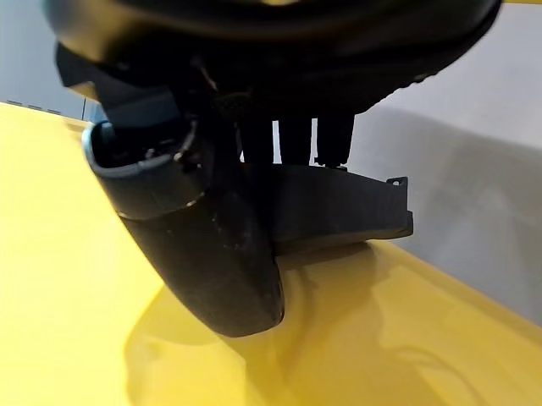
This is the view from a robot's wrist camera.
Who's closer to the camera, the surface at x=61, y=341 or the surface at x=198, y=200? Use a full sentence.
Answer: From the camera's viewpoint, the closer of the surface at x=61, y=341 and the surface at x=198, y=200 is the surface at x=198, y=200.
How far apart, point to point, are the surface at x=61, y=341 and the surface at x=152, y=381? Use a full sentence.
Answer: The direct distance between the surface at x=61, y=341 and the surface at x=152, y=381 works out to 38 mm.
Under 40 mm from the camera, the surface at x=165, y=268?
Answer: Nope
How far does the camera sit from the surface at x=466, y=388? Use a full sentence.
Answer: The image puts the surface at x=466, y=388 at a depth of 125 mm.
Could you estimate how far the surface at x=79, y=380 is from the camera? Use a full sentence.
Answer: The scene depth at the surface at x=79, y=380 is 83 mm.
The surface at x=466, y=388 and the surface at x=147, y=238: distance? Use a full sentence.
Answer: From the surface at x=466, y=388 to the surface at x=147, y=238 it is 163 mm.
